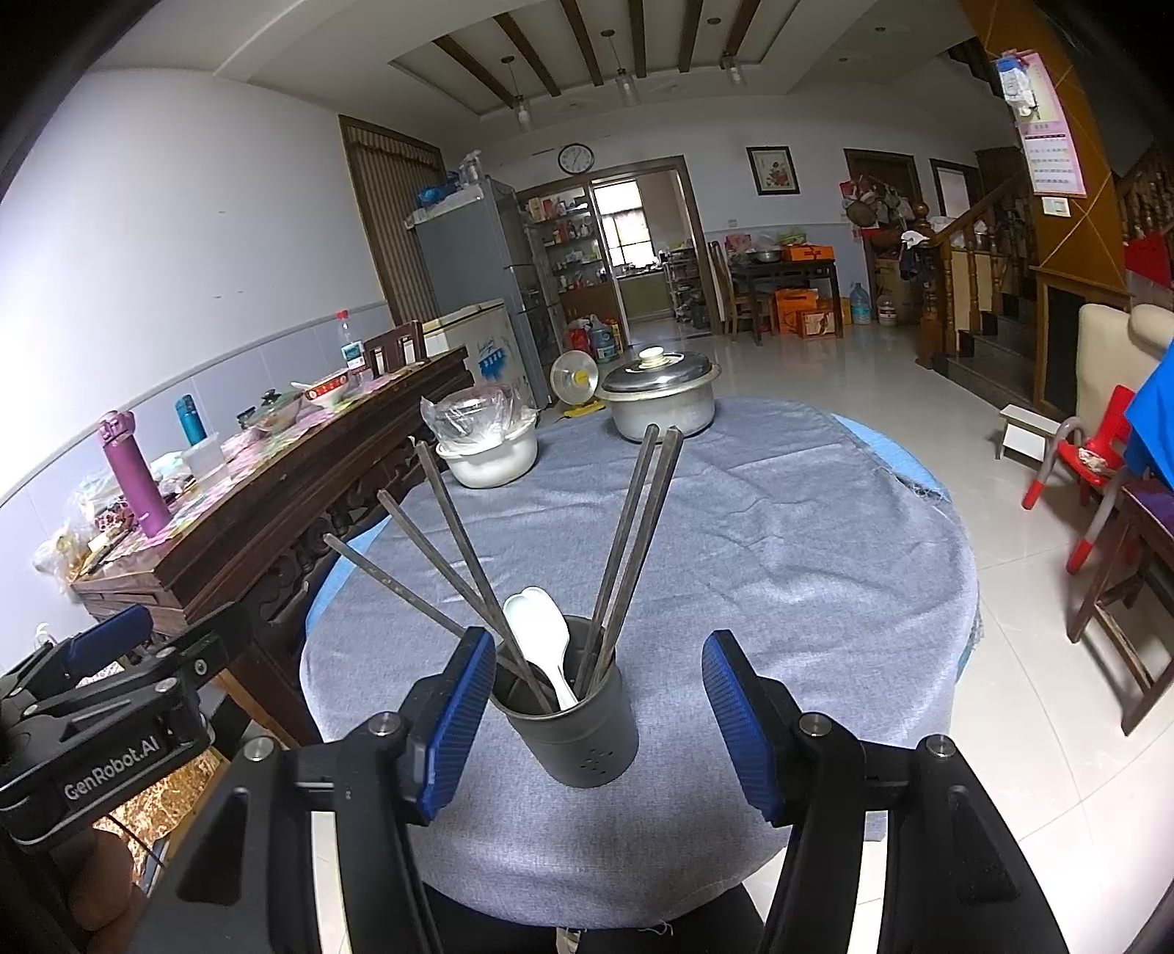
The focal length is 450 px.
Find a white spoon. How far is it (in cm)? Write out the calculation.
Position in the image: (539, 630)
Endpoints: (524, 658), (569, 638)
Apparent span = sqrt((569 - 524)**2 + (658 - 638)**2) = 49 px
Physical span ~ 3.1 cm
Depth = focal length * physical span / apparent span = 450 * 3.1 / 49 = 28.5 cm
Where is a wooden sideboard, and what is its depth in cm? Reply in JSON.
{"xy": [243, 529], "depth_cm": 46.7}
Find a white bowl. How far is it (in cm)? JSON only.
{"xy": [487, 458], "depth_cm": 70.4}
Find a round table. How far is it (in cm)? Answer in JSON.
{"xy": [807, 557], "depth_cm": 41.7}
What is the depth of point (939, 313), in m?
2.193
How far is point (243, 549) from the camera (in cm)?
46.6
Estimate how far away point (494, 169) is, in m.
3.650
